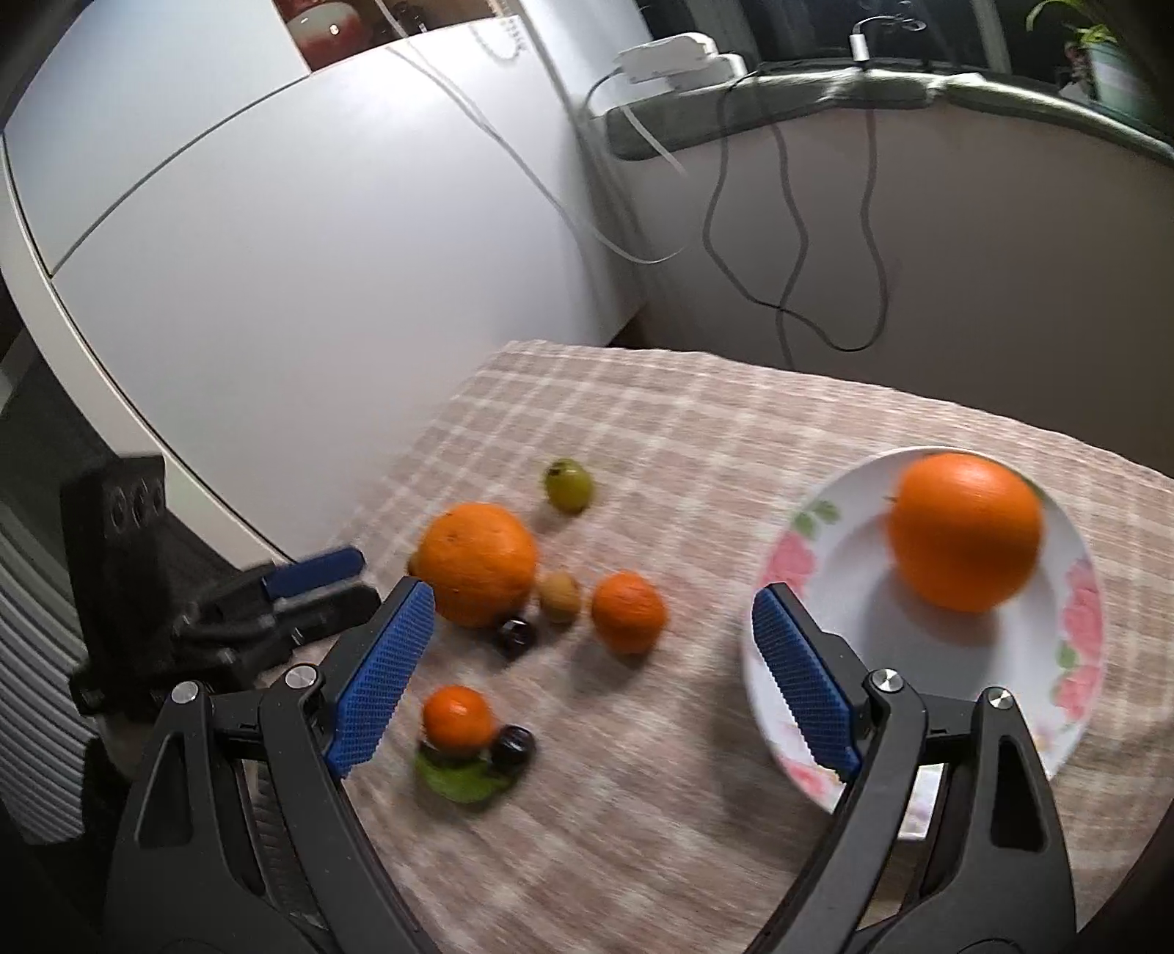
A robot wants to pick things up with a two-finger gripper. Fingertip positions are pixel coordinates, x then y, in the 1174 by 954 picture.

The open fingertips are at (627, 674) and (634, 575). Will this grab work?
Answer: Yes

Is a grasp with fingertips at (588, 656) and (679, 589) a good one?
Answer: Yes

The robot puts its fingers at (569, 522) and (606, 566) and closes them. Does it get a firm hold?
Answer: No

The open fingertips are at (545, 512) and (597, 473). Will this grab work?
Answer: Yes

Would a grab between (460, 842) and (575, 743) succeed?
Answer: No

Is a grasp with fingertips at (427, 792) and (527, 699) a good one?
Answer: Yes

